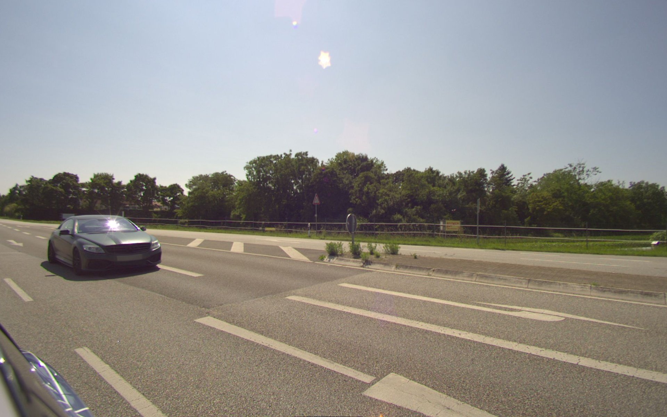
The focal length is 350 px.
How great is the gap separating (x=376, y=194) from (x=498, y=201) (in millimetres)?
25362

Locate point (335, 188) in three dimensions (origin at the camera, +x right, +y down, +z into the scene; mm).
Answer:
(1194, -3277, 62228)

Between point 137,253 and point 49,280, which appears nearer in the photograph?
point 49,280

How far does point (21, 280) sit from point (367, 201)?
49656 millimetres

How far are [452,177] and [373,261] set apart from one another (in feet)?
201

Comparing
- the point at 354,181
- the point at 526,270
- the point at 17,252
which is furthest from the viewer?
the point at 354,181

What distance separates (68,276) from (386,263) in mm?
7809

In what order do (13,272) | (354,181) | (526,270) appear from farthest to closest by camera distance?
(354,181), (13,272), (526,270)

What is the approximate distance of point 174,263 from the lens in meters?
10.3

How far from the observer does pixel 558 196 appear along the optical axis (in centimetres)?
7912

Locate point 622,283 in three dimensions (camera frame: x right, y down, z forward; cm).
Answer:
(546, 137, 643)

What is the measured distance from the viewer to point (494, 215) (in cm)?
6014

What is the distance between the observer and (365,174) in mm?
58194

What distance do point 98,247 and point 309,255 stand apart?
20.1 feet

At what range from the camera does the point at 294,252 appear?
12.8 m

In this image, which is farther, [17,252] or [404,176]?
[404,176]

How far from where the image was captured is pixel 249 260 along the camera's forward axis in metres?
10.9

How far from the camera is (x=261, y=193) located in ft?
208

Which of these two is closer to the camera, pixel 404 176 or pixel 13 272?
pixel 13 272

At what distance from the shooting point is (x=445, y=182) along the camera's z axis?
211ft

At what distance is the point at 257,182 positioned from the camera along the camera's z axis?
218ft

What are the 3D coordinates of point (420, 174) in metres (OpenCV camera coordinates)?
(18.12, -6.32, 68.29)

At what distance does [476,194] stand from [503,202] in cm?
702
